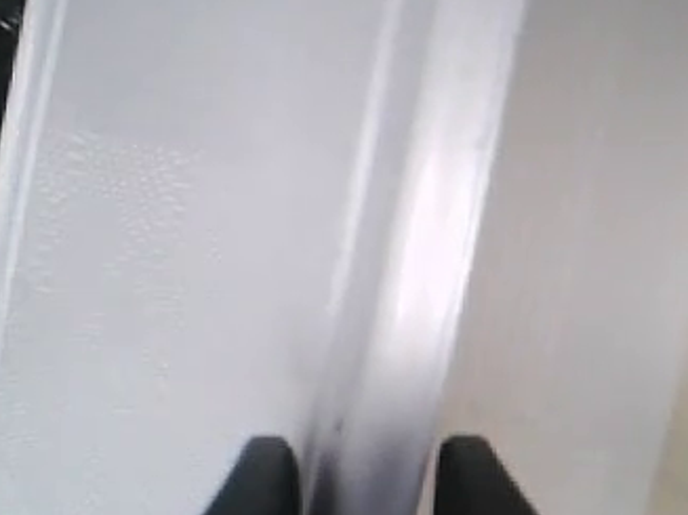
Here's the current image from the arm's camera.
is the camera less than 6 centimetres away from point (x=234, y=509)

No.

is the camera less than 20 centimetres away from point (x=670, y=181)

Yes.

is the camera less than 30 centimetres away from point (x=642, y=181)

Yes.

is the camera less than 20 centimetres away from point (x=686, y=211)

Yes.

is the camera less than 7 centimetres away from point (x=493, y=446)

No.

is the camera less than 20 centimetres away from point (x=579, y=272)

Yes.

